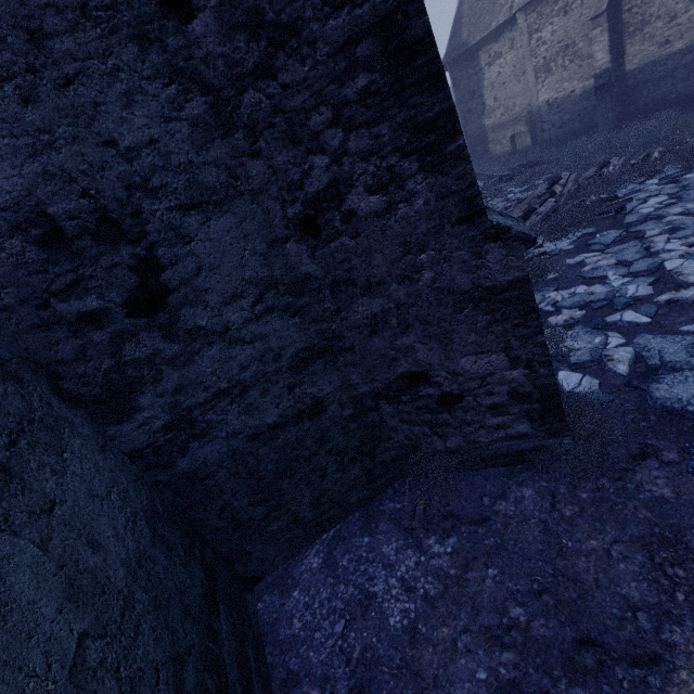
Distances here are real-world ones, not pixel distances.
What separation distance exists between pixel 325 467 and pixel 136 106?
3257 mm

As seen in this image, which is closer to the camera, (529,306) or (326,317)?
(529,306)

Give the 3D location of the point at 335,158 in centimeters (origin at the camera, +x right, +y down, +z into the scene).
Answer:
(-8, -132, 244)

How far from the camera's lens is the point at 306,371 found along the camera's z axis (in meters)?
3.16

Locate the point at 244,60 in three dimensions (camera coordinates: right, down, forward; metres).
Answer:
(-0.67, -1.88, 2.27)

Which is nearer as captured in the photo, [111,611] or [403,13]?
[111,611]

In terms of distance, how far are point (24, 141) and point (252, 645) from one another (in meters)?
3.89

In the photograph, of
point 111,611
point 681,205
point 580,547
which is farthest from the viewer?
point 681,205

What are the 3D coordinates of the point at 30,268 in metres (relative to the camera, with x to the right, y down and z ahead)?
(-2.05, -0.51, 2.25)

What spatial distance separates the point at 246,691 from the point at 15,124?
3.89 metres

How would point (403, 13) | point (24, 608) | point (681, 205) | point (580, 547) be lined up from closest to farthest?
point (24, 608) → point (403, 13) → point (580, 547) → point (681, 205)

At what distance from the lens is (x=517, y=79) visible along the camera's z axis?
2016 cm

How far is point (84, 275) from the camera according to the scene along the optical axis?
2.37 metres

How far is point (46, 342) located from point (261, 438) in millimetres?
1734

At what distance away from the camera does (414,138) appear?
2.29 meters

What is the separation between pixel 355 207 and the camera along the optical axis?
2.57 meters

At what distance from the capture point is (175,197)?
246cm

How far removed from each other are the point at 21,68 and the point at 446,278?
295cm

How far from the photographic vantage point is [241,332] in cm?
286

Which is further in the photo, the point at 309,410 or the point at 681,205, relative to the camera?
the point at 681,205

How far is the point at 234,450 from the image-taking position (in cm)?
308

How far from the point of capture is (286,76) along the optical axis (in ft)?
7.44

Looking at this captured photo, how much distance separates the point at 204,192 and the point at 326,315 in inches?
51.6
